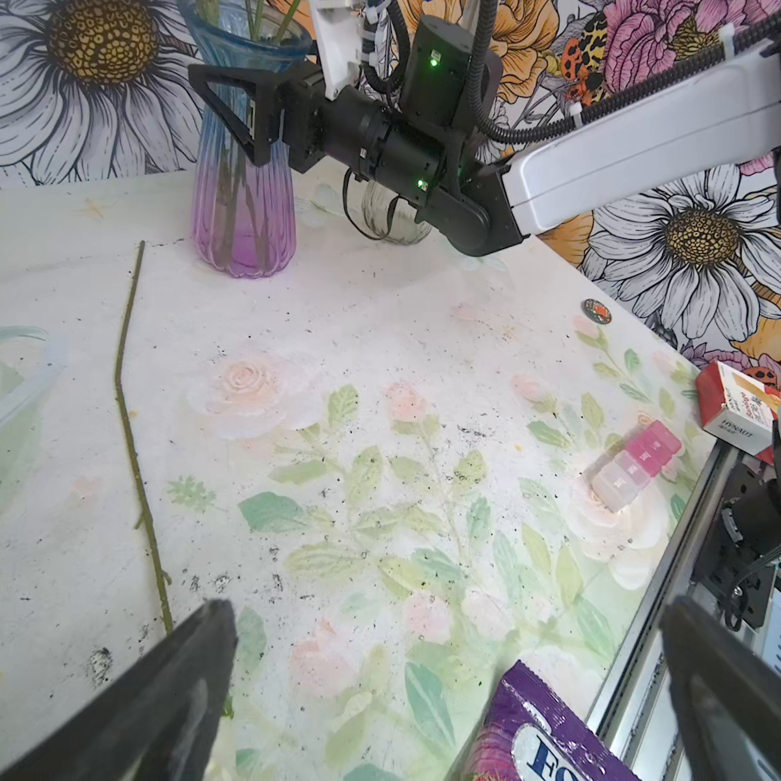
Operator: When the wrist drifts left in the image from above the purple vase, is it going away from or toward the pink bloom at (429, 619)?
Robot: away from
Operator: If the photo were a map with north at the top, would the purple vase be north of the pink bloom?
Robot: yes
Operator: To tow the purple vase further from the centre of the photo, which side of it should the rope be tied to, left or right?
Robot: left
